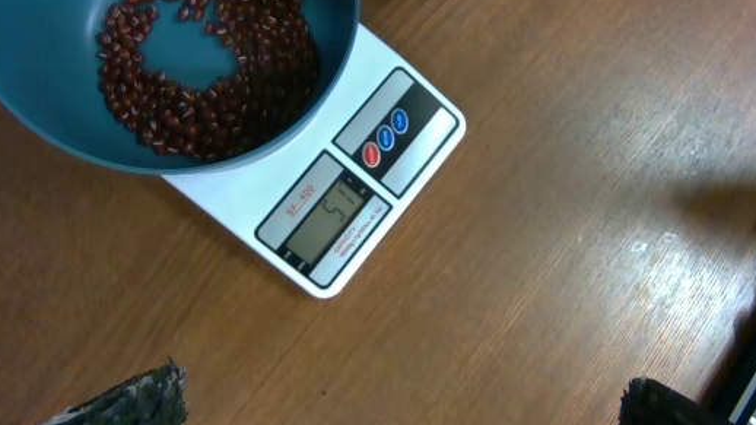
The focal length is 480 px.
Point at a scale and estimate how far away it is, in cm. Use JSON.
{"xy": [311, 203], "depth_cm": 28.9}
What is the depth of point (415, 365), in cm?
30.7
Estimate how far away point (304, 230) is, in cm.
28.7
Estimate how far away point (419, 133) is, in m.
0.306
